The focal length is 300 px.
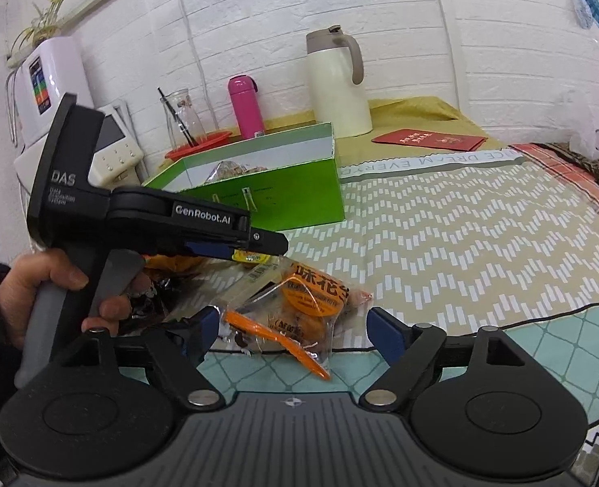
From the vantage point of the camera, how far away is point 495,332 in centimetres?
8.1

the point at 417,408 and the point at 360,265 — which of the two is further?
the point at 360,265

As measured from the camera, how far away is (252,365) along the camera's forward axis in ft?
0.602

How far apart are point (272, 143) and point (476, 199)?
0.328 metres

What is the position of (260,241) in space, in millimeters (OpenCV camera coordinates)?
(-26, -2, 203)

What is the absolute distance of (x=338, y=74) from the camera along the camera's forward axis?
580mm

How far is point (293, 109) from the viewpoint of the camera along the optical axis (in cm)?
75.1

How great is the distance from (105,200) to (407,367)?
6.19 inches

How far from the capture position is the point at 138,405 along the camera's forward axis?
0.049 metres

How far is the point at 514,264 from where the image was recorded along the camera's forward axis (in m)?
0.194

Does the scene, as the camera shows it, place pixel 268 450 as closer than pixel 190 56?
Yes

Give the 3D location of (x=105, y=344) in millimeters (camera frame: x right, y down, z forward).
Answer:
(-57, 30, 72)

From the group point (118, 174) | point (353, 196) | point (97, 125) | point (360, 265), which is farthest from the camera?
point (118, 174)

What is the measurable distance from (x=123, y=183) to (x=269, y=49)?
1.911 ft

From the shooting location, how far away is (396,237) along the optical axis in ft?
0.875

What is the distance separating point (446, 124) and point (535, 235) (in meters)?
0.488

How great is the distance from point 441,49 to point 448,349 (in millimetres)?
799

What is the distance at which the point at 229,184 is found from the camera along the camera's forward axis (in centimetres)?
30.2

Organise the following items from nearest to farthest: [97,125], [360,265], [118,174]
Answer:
[97,125] → [360,265] → [118,174]

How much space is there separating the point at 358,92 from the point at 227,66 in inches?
14.69

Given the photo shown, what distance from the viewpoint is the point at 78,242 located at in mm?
143

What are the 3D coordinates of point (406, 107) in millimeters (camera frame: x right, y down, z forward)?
(272, -340, 671)
